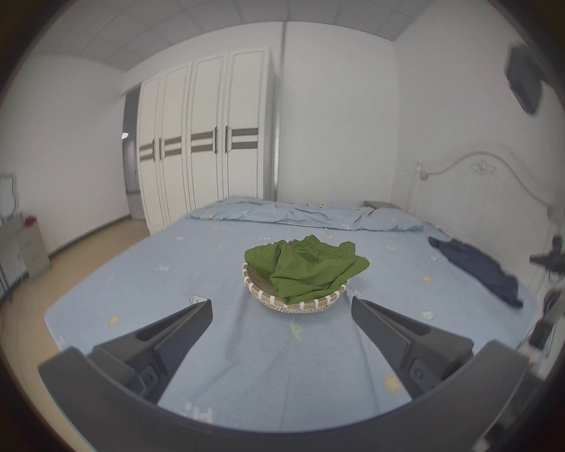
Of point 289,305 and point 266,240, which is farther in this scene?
point 266,240

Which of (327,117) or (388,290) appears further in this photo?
(327,117)

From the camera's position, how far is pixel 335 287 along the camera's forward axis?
0.29m

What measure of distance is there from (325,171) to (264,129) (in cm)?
90.6

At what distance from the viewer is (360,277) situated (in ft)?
1.45

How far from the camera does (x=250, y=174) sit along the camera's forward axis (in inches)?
52.71

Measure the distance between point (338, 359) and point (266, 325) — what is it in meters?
0.16

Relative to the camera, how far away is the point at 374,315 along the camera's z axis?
0.07 meters

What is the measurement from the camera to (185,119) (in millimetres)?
1158

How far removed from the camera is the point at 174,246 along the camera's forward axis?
576mm

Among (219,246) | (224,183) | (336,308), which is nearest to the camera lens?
(336,308)

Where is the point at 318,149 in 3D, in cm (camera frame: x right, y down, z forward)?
(42.8, -91.6, 167.4)

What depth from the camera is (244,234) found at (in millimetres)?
732

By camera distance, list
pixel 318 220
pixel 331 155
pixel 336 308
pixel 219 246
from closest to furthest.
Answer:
pixel 336 308 < pixel 219 246 < pixel 318 220 < pixel 331 155

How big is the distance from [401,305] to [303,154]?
1.76 m

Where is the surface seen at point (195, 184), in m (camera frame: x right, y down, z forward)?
(-0.881, -0.429, 1.392)

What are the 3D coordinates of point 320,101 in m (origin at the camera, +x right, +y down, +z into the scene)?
(0.447, -1.483, 1.464)

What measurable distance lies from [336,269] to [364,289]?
16.5 cm

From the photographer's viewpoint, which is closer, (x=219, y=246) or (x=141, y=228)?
(x=219, y=246)

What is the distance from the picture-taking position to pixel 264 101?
1.09 m

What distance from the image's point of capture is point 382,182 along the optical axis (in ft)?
5.67

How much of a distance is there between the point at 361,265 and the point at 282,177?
1.65m

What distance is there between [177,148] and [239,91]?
0.83 m
